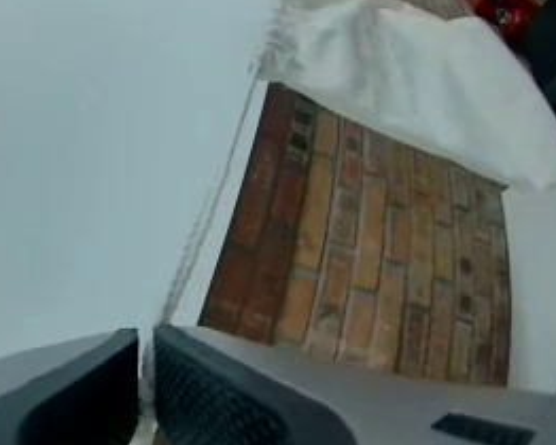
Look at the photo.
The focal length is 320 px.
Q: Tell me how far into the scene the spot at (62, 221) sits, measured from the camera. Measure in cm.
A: 30.3
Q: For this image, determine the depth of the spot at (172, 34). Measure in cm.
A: 47.7
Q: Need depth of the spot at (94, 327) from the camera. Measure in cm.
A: 28.3
